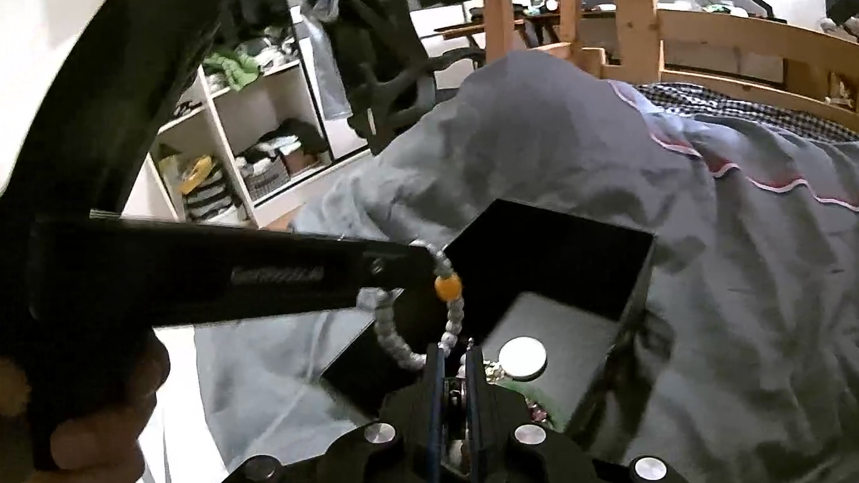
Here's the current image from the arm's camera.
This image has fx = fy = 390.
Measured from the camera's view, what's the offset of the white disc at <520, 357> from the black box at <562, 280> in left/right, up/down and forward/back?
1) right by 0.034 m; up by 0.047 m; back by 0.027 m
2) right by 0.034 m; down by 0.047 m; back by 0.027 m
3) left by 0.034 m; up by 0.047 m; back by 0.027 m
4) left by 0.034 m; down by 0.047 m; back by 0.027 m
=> 4)
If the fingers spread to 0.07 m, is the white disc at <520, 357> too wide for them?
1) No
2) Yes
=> 1)
